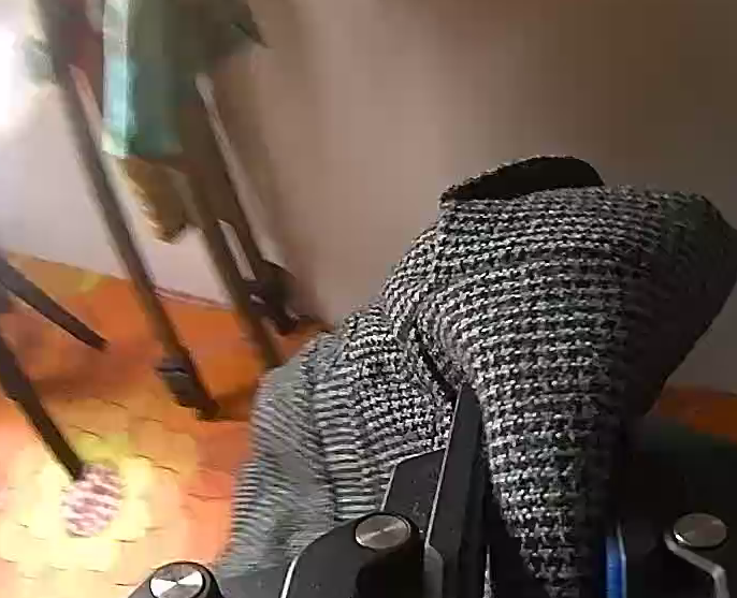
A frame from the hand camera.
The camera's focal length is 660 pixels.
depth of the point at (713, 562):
0.066 metres.
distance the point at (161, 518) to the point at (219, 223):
0.168 metres.
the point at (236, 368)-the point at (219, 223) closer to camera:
The point at (219, 223).
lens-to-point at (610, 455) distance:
0.086 metres.
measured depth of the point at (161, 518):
0.354 metres.
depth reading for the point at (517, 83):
0.235 metres.
